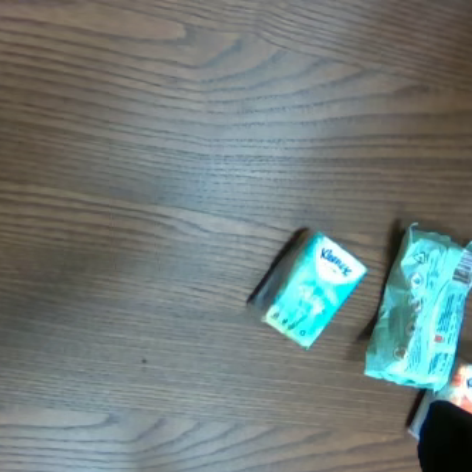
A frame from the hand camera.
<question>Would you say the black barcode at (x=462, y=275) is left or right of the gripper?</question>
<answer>right</answer>
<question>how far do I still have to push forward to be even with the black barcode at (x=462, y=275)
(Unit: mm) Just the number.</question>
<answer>237</answer>
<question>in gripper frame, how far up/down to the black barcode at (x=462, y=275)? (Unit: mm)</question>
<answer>95 down</answer>
